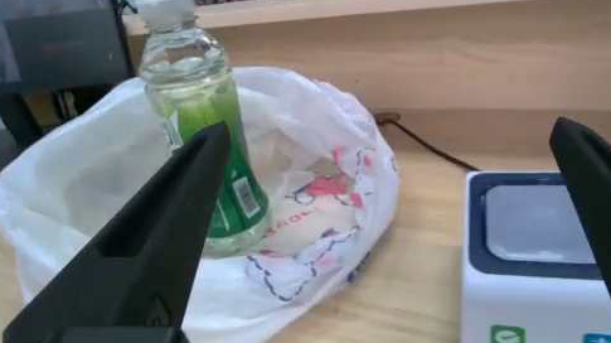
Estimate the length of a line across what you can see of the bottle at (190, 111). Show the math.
Actual size ~ 5.9 cm
Edge pixels: (163, 122), (236, 94)
Size in the image = sqrt((236 - 163)**2 + (122 - 94)**2) = 78 px
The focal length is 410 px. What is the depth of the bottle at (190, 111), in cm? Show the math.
Distance = focal length * actual size / size in the image = 410 * 5.9 / 78 = 31.0 cm
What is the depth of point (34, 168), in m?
0.306
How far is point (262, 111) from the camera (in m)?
0.449
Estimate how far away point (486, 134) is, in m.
0.503
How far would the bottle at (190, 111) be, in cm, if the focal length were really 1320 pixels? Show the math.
Distance = focal length * actual size / size in the image = 1320 * 5.9 / 78 = 99.8 cm
